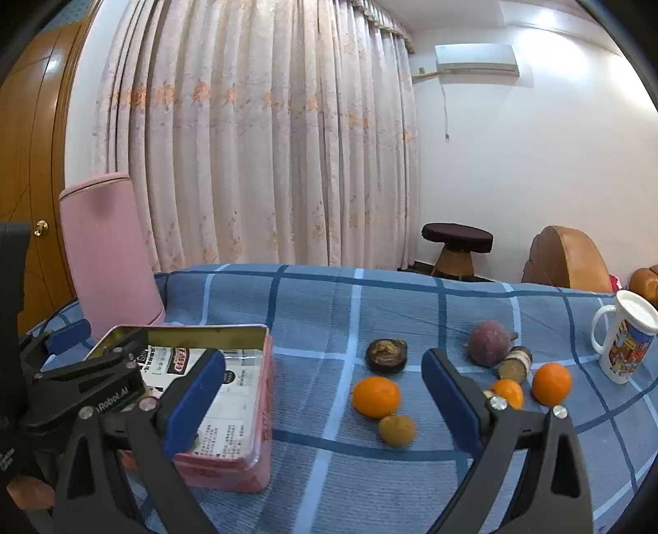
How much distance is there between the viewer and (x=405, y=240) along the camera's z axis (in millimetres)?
2238

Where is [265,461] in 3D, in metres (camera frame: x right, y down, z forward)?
(-0.037, 0.120, 0.133)

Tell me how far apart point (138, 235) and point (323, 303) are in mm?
273

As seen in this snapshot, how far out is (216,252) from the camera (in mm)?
994

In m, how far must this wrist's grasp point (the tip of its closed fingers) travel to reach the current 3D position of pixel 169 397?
0.08

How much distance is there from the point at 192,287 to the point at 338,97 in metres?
1.47

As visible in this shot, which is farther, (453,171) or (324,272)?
(453,171)

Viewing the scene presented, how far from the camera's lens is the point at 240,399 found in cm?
20.4

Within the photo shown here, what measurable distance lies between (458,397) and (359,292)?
226 millimetres

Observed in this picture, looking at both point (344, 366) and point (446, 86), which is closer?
point (344, 366)

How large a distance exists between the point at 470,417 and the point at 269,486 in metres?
0.14

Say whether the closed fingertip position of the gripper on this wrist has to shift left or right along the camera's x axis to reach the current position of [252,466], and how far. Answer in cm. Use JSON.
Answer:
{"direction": "left", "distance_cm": 4.0}

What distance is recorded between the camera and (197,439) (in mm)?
157

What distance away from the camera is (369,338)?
277 millimetres

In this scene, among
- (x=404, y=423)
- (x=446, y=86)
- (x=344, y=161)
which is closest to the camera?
(x=404, y=423)

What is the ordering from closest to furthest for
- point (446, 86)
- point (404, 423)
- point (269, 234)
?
1. point (404, 423)
2. point (269, 234)
3. point (446, 86)

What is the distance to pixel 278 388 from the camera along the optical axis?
0.22 meters

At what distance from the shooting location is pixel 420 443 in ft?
0.51

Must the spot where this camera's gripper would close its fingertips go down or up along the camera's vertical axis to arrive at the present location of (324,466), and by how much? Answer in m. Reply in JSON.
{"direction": "down", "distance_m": 0.092}

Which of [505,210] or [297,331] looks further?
[505,210]

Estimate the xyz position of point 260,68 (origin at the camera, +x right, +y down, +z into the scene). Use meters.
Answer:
(-0.290, -1.025, 0.864)

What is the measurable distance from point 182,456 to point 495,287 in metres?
0.37

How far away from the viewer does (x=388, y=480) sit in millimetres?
127

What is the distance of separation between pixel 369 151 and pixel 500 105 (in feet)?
4.74

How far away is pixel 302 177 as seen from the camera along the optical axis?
4.121ft

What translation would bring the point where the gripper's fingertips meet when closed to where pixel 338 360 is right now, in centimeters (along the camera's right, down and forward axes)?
(1.7, 4.5, 12.2)

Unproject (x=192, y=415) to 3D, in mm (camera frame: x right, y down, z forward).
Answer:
(-46, 48, 72)
